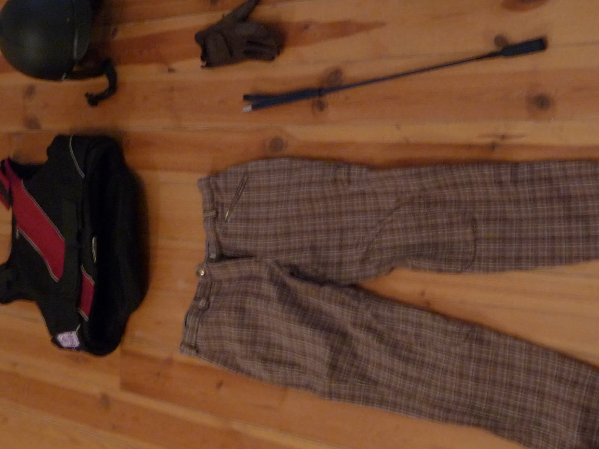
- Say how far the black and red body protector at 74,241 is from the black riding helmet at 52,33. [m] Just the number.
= 0.4
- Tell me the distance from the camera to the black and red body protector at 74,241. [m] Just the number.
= 1.8
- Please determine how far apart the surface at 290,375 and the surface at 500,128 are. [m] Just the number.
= 0.6
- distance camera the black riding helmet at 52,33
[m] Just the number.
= 1.8
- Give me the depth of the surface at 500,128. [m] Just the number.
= 1.5
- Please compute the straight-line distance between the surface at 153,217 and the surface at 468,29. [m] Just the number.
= 0.7
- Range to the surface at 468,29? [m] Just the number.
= 1.5
